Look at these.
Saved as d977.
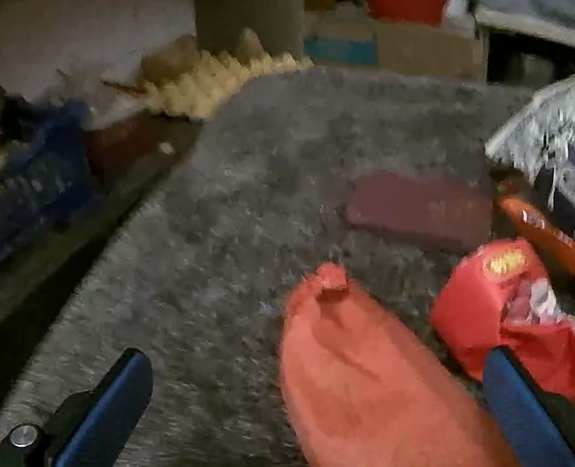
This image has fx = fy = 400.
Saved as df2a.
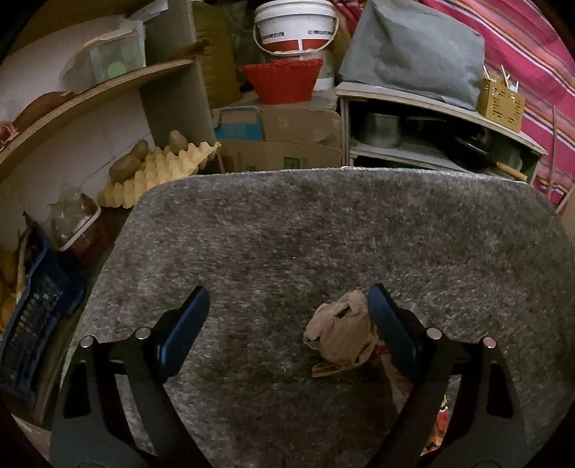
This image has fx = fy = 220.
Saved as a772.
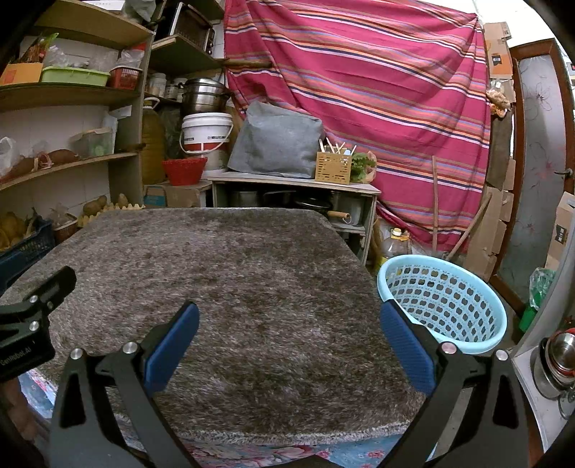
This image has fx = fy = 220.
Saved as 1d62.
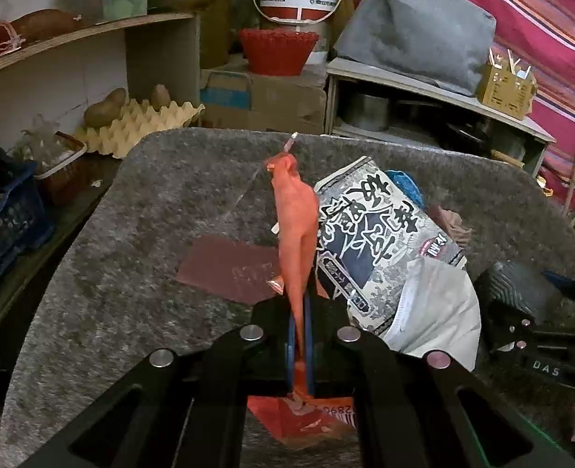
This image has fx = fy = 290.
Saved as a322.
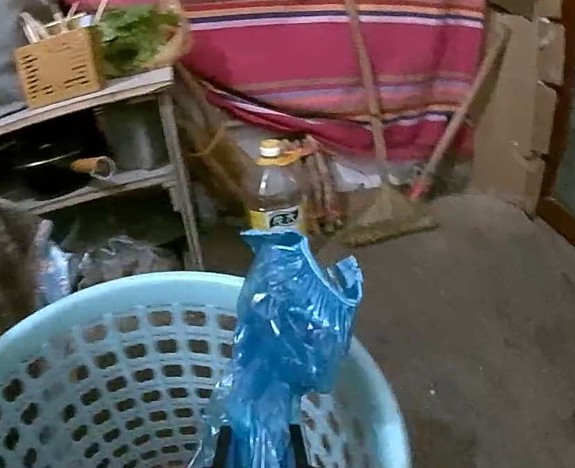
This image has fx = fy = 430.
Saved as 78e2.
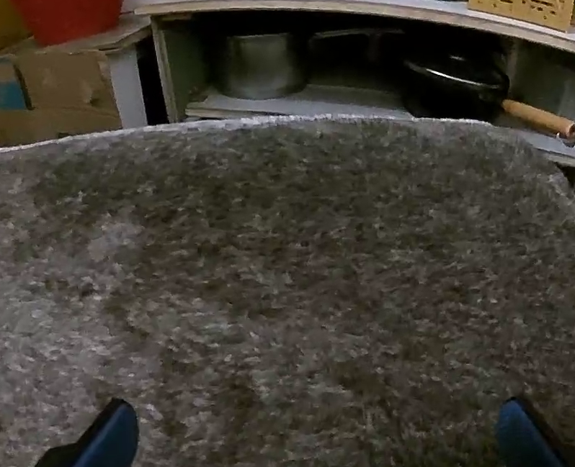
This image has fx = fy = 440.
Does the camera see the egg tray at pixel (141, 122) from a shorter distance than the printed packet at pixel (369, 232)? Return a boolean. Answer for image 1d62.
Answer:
false
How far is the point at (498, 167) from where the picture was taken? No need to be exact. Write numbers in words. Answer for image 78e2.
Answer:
twenty-seven centimetres
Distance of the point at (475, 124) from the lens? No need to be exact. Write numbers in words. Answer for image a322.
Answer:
one hundred thirty-seven centimetres
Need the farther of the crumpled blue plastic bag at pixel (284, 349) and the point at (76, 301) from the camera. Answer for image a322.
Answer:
the point at (76, 301)
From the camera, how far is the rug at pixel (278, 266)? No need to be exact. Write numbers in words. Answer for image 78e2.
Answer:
twenty-one centimetres
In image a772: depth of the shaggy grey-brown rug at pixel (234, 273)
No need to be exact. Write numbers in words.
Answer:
thirty-two centimetres
